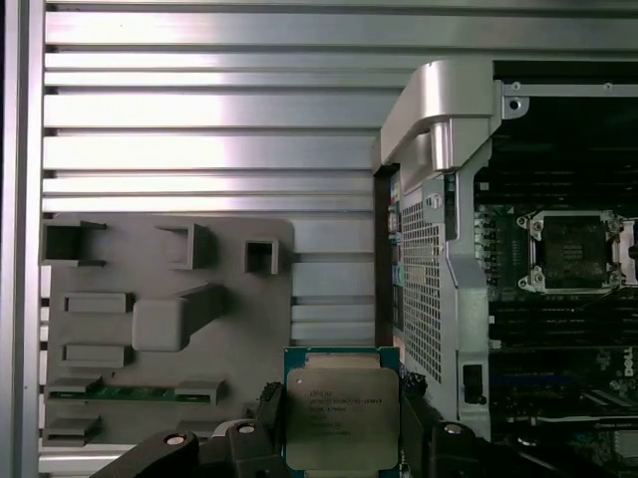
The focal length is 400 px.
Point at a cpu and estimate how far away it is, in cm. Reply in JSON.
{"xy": [342, 416], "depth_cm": 14.8}
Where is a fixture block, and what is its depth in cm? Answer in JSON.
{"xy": [169, 329], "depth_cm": 22.0}
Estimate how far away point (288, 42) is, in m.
0.374
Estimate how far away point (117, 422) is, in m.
0.355
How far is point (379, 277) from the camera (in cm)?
35.3
